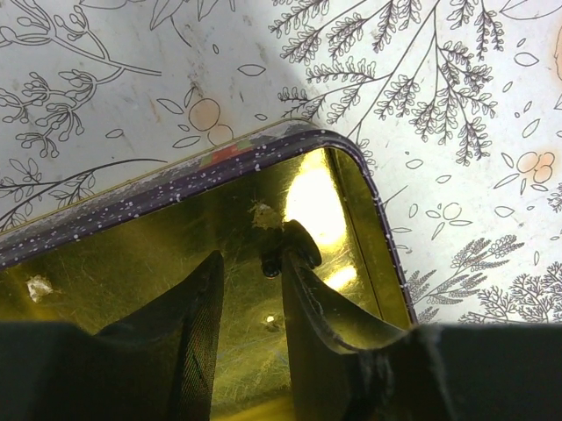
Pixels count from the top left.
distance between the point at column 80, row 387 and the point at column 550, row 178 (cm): 19.5
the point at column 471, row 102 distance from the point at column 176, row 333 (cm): 14.5
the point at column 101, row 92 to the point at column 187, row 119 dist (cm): 3.3
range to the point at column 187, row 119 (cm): 14.4
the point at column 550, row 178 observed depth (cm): 17.1
